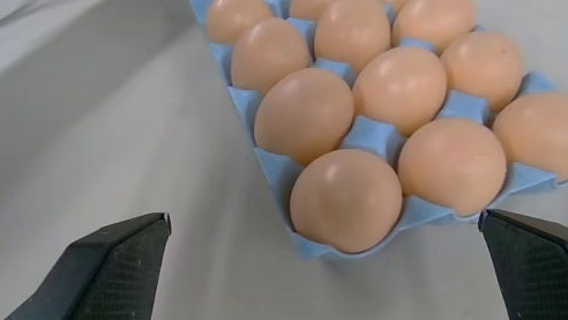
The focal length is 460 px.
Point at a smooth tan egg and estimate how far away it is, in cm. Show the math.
Position in the image: (348, 196)
Endpoints: (297, 180), (398, 217)
Size in pixels = √((398 - 297)² + (217 - 180)²) = 108 px
Real size ≈ 2.9 cm
Depth = focal length · real size / size in pixels = 460 · 2.9 / 108 = 12.4 cm
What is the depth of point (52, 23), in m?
0.256
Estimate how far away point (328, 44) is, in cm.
16.7
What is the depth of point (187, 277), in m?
0.137
